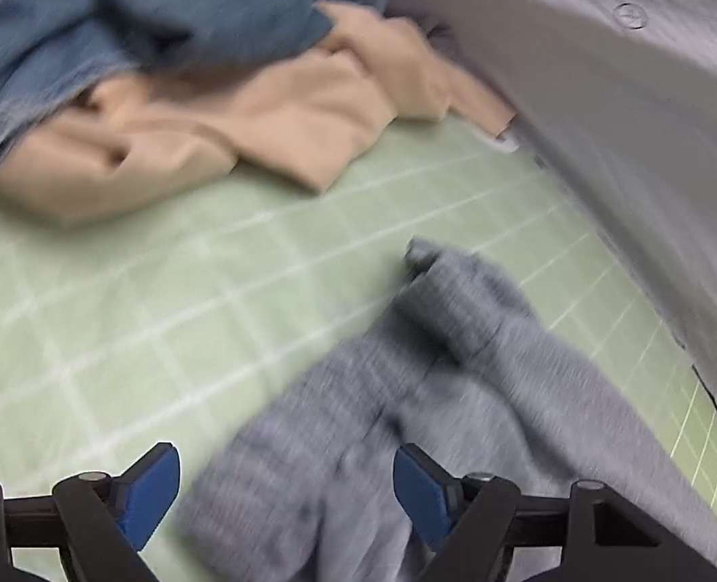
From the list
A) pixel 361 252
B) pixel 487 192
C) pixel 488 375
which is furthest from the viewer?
pixel 487 192

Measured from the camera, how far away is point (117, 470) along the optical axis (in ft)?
0.60

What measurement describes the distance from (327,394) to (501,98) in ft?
1.36

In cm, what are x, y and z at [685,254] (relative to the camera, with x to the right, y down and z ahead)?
(32.7, -4.2, 42.3)

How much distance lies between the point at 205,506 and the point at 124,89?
23.6 cm

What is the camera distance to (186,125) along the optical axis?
26.7 cm

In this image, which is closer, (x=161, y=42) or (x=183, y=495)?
(x=183, y=495)

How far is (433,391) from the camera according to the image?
9.76 inches

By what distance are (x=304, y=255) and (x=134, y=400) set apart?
130 millimetres

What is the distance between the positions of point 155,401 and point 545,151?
455 millimetres

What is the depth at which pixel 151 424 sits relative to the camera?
0.657 ft

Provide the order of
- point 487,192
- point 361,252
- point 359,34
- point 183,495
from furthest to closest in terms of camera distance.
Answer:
1. point 487,192
2. point 359,34
3. point 361,252
4. point 183,495

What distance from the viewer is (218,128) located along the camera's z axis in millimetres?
277

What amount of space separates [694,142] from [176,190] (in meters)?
0.43

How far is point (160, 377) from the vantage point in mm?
213

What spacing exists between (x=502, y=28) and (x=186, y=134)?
14.36 inches

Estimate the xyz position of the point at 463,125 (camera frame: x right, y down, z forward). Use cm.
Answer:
(10.7, -16.2, 47.2)

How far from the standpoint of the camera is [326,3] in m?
0.37

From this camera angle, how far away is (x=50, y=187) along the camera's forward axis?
0.20 meters

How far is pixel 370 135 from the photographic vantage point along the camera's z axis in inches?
14.22

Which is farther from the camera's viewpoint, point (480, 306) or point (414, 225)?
point (414, 225)

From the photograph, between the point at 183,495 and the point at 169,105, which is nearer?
the point at 183,495

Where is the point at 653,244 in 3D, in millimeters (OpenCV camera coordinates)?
(300, -51, 447)
